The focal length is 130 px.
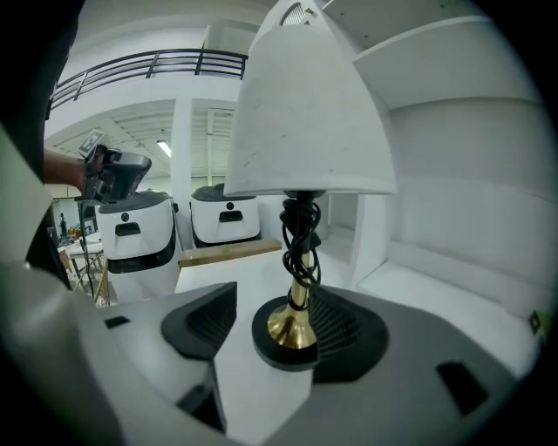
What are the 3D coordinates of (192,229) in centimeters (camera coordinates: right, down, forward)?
(-65.5, 5.9, 91.8)

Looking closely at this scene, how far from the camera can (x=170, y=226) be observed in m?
0.797

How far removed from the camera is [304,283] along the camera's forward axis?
146mm

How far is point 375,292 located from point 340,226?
33.3cm

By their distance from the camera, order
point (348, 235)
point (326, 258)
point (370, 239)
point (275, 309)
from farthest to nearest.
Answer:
1. point (348, 235)
2. point (326, 258)
3. point (370, 239)
4. point (275, 309)

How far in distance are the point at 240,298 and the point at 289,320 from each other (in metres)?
0.138

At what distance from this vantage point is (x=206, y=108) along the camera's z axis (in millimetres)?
1578

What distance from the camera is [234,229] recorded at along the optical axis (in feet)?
3.042

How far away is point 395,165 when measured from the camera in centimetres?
28.6

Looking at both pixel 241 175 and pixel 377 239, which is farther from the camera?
pixel 377 239

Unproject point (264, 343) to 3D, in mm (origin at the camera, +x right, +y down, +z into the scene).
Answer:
(-17, 164, 139)

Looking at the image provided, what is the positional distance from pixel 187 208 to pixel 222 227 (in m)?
0.825

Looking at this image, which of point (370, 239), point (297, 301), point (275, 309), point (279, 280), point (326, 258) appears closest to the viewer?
point (297, 301)

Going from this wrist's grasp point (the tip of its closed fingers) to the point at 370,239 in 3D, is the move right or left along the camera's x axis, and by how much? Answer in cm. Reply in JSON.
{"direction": "right", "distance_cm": 20.9}

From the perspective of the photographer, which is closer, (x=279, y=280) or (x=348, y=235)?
(x=279, y=280)

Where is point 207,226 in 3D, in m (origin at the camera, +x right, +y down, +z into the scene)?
(-0.480, 0.029, 0.845)

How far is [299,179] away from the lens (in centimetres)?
6.4

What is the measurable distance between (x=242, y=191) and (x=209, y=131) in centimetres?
310.3

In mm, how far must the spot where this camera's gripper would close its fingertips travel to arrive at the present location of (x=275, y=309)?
131

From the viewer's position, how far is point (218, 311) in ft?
0.219

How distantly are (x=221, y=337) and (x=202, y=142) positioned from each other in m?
3.657

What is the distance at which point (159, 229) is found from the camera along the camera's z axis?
0.680 meters

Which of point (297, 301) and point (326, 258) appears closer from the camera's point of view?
point (297, 301)

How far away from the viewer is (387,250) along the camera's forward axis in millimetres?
332

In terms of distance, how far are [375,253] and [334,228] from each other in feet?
0.924

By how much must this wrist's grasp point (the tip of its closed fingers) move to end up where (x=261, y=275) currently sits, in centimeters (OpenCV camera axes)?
(-3.5, 9.1, 23.0)

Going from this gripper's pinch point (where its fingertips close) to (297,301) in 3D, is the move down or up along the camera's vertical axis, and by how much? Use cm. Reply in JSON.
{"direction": "down", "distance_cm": 4.9}
